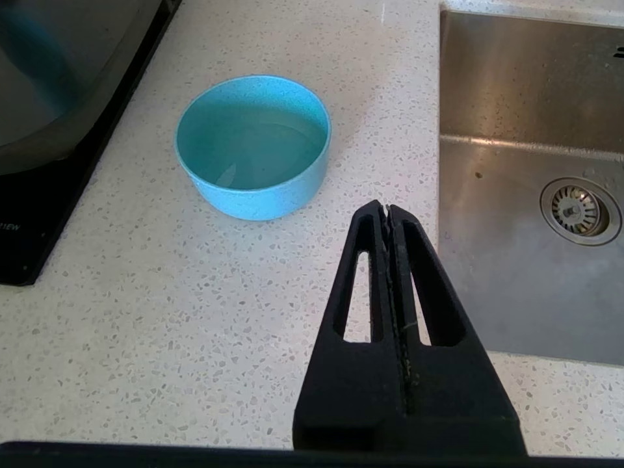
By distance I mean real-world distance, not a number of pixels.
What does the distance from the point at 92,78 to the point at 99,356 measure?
0.213 m

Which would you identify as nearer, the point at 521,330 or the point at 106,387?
the point at 106,387

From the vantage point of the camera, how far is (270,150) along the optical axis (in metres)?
0.342

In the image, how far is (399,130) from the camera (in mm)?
349

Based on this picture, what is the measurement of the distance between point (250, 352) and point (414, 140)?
210 millimetres

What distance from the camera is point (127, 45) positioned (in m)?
0.365

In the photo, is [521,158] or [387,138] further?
[521,158]

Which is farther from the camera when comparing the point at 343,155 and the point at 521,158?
the point at 521,158

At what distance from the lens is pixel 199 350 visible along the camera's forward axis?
0.275m

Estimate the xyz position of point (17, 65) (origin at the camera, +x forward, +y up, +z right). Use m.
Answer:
(0.301, 0.116, -0.201)

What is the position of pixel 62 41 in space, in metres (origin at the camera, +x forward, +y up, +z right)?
(0.319, 0.141, -0.182)

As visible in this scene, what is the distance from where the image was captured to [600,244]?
44.1cm

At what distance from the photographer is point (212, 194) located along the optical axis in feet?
0.951

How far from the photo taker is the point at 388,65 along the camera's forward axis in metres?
0.387

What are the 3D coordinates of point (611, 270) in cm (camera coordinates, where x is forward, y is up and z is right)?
(42.6, -4.0, 32.4)

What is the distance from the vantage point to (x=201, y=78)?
39.3 cm

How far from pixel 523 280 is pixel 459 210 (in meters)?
0.104

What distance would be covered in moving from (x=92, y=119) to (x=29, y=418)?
224 millimetres

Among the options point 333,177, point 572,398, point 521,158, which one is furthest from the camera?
point 521,158

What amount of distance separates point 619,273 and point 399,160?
0.964 feet

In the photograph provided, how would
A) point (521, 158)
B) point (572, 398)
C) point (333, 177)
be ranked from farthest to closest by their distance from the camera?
point (521, 158) > point (333, 177) > point (572, 398)

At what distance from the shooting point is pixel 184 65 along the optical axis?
401 millimetres

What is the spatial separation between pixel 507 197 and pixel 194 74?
36.5 cm
